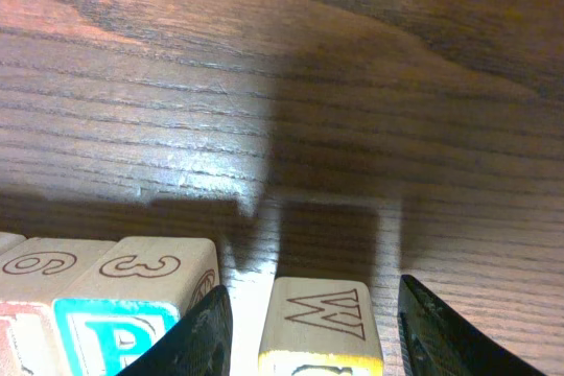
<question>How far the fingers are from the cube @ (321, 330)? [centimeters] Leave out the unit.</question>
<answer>1.1</answer>
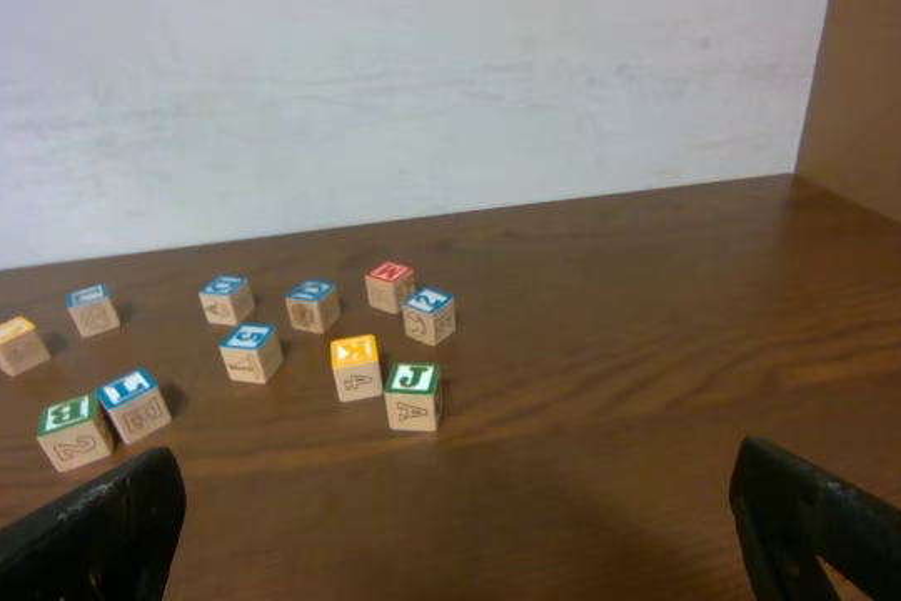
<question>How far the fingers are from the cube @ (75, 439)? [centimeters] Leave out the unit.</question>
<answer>31.8</answer>
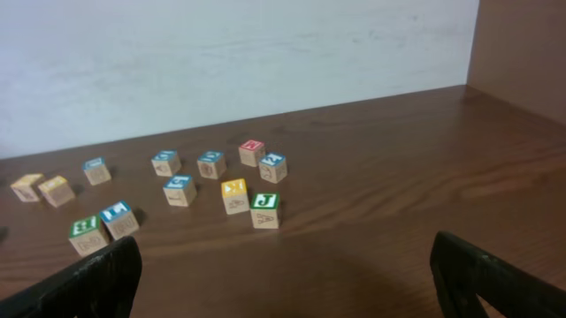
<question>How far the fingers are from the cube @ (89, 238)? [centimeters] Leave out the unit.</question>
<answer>31.8</answer>
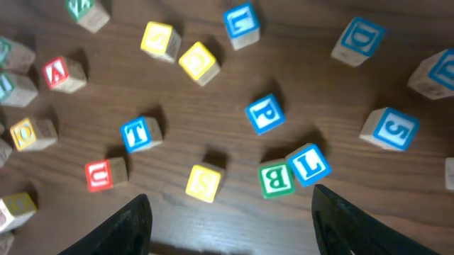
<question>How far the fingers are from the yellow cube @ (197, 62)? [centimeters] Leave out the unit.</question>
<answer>17.7</answer>
